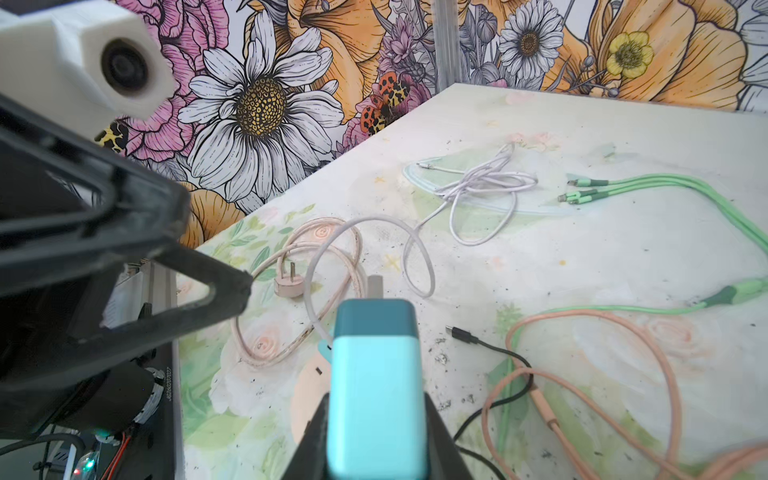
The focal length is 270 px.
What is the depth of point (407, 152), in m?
0.496
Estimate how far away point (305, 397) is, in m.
0.226
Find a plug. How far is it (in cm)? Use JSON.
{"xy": [289, 285], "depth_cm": 32.0}
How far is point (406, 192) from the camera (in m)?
0.417
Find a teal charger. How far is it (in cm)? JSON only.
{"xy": [377, 415], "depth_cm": 6.8}
